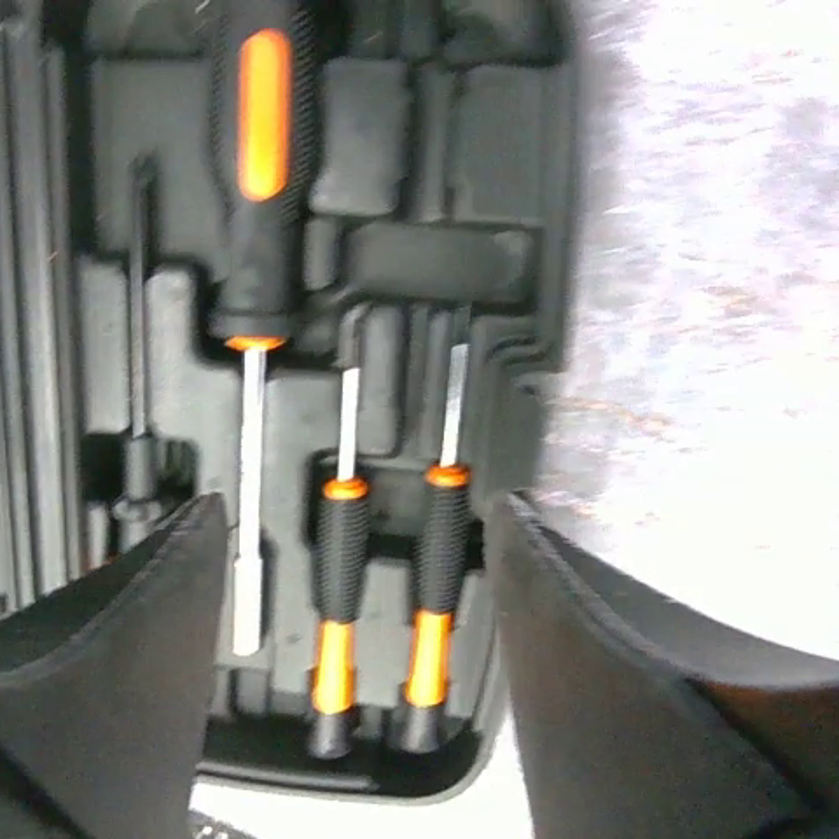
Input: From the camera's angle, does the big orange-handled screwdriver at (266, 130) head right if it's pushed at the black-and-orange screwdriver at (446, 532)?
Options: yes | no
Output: yes
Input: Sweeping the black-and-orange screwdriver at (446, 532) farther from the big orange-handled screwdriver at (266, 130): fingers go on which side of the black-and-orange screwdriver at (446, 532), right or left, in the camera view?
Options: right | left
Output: left
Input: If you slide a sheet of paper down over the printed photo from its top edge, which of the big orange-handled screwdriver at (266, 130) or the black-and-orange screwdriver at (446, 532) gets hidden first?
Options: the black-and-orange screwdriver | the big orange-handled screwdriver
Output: the big orange-handled screwdriver
